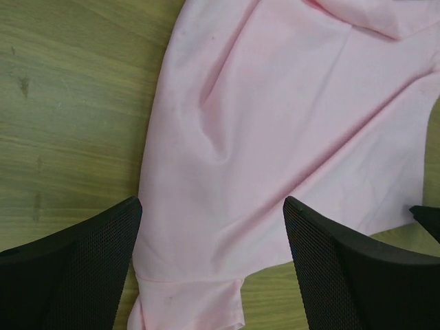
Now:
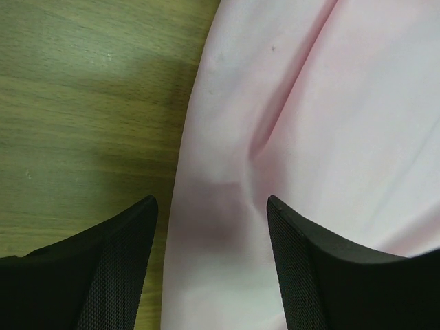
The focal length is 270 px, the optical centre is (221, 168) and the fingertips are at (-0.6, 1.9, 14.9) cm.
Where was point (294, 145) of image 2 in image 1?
[228, 98]
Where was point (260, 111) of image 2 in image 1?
[206, 73]
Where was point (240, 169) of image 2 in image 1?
[193, 109]
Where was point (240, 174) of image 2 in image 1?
[194, 112]
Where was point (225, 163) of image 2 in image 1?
[184, 103]
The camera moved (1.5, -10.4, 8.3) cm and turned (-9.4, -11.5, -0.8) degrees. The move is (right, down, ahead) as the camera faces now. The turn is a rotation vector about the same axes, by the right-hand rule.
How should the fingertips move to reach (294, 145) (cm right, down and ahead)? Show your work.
Same point in image 1: (228, 98)
Lens distortion: small
With the camera's turn undone = (228, 98) rotated by (9.4, 11.5, 0.8) degrees = (287, 46)
Shift in y = 46 − 145 = -99 px
Pixels from centre = 46 − 168 = -122 px
Depth = (focal length × move down − pixels from centre × move ahead) ÷ shift = (270 × (-10.4) − (-122) × 8.3) ÷ (-99) = (-2808 − (-1012.6)) ÷ (-99) = -1795.4 ÷ (-99) = 18.1 cm
Right of the camera = (x − centre x) × depth ÷ focal length = (294 − 221) × 18.1 ÷ 270 = 4.9 cm
Down from the camera = (y − centre y) × depth ÷ focal length = (145 − 168) × 18.1 ÷ 270 = -1.5 cm
From the fingertips = (right, down, depth) − fingertips = (4.9, -1.5, 18.1) − (-0.6, 1.9, 14.9) = (5.5, -3.4, 3.2) cm
Between the fingers? no
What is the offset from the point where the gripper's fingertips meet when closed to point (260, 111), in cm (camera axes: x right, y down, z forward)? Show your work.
Same point in image 1: (206, 73)
Lens distortion: small
With the camera's turn undone = (206, 73) rotated by (9.4, 11.5, 0.8) degrees = (263, 18)
Shift in y = 18 − 111 = -93 px
Pixels from centre = 18 − 168 = -150 px
Depth = (focal length × move down − pixels from centre × move ahead) ÷ shift = (270 × (-10.4) − (-150) × 8.3) ÷ (-93) = (-2808 − (-1245)) ÷ (-93) = -1563 ÷ (-93) = 16.8 cm
Right of the camera = (x − centre x) × depth ÷ focal length = (260 − 221) × 16.8 ÷ 270 = 2.4 cm
Down from the camera = (y − centre y) × depth ÷ focal length = (111 − 168) × 16.8 ÷ 270 = -3.5 cm
From the fingertips = (right, down, depth) − fingertips = (2.4, -3.5, 16.8) − (-0.6, 1.9, 14.9) = (3.0, -5.4, 1.9) cm
Between the fingers? no
